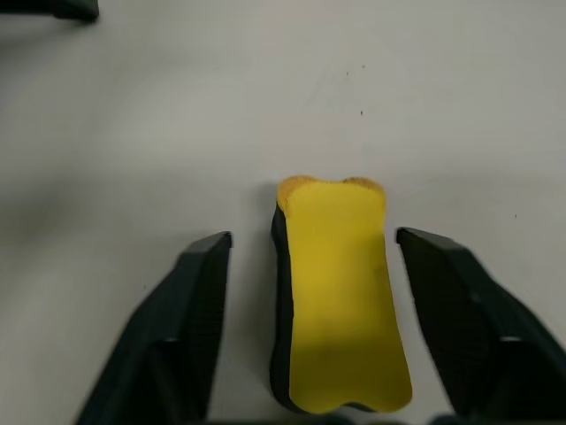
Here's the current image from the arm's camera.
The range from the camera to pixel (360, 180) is 0.121 metres.
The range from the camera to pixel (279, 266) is 0.107 metres.
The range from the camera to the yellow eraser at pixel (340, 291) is 0.097 metres.
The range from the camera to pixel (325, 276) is 0.099 metres.
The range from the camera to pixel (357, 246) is 0.109 metres.
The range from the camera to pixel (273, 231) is 0.117 metres.
